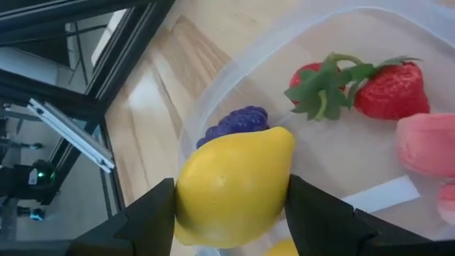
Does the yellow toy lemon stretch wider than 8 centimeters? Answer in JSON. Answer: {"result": false}
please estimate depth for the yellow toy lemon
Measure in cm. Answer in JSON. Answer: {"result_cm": 8.8}
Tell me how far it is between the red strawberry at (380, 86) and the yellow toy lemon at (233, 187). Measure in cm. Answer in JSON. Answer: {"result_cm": 9.7}
